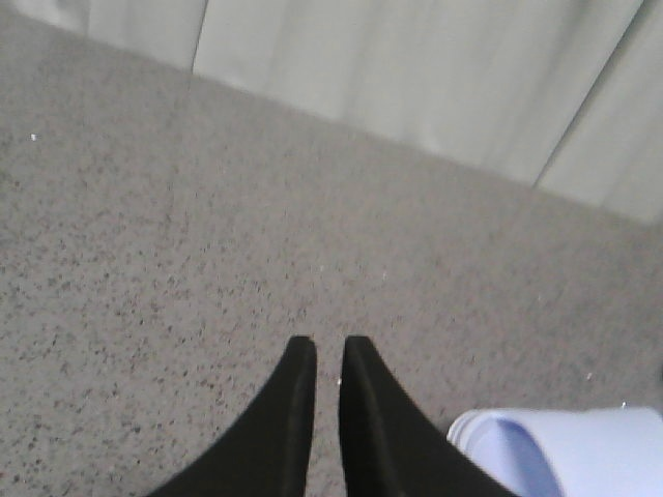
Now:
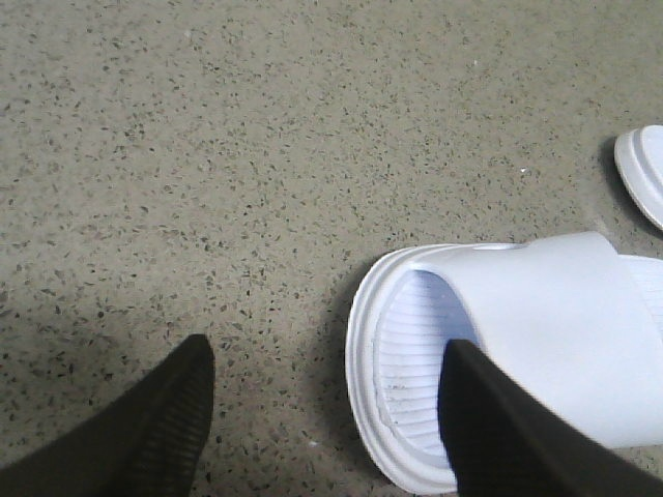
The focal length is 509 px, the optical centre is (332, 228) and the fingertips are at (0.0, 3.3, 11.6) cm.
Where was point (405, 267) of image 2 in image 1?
[485, 417]
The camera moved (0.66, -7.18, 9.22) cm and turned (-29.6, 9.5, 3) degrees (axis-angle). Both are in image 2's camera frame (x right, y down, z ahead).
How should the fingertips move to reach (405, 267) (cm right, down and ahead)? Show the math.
Match in image 1: (485, 417)
Lens distortion: small
With the camera's turn undone = (485, 417) rotated by (29.6, -9.5, -3) degrees = (392, 138)
Disparity in y = 138 - 267 = -129 px
Pixels from centre = 138 - 228 = -90 px
Depth = (focal length · move down - pixels from centre · move ahead) / disparity = (509 · (-7.18) - (-90) · 9.22) / (-129) = (-3654.62 - (-829.8)) / (-129) = -2824.82 / (-129) = 21.9 cm
Right of the camera = (x - centre x) · depth / focal length = (405 - 332) · 21.9 / 509 = 3.1 cm
Down from the camera = (y - centre y) · depth / focal length = (267 - 228) · 21.9 / 509 = 1.7 cm
Offset = (right, down, depth) - fingertips = (3.1, 1.7, 21.9) - (0.0, 3.3, 11.6) = (3.1, -1.6, 10.3) cm
Would closing now pinch that exact spot? no
